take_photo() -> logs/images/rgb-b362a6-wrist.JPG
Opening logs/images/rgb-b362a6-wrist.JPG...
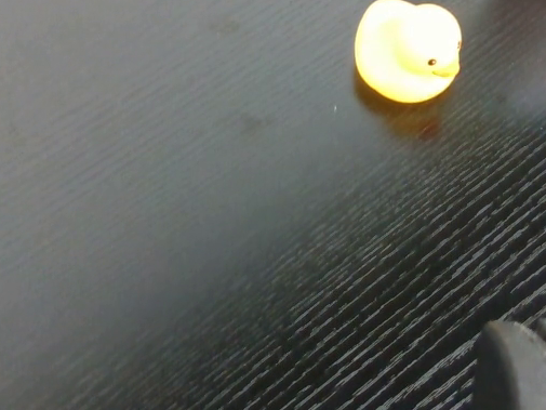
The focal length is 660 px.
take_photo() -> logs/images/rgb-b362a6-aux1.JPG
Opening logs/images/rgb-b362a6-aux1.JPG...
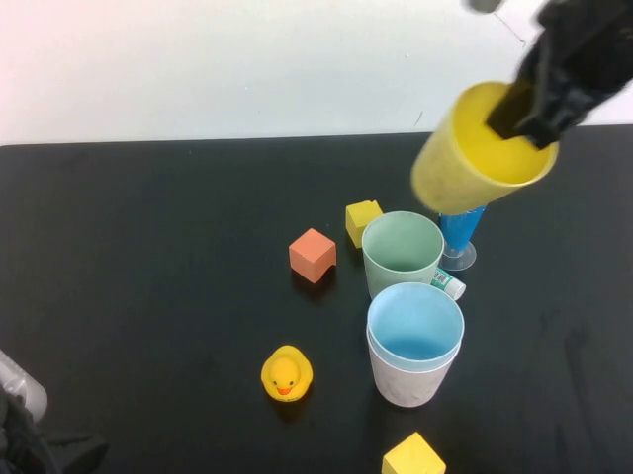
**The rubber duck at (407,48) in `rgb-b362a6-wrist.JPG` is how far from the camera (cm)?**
About 28.4 centimeters.

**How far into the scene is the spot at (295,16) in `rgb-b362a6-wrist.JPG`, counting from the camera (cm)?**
About 34.1 centimeters.

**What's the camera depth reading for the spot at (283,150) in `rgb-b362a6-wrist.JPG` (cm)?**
About 30.8 centimeters.

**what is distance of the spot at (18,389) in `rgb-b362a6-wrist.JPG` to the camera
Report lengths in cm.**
About 27.2 centimeters.

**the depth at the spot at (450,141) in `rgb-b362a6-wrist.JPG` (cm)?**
About 30.2 centimeters.

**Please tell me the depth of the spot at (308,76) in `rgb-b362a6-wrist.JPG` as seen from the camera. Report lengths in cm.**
About 32.4 centimeters.

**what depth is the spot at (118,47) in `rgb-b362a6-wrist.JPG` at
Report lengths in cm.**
About 34.1 centimeters.

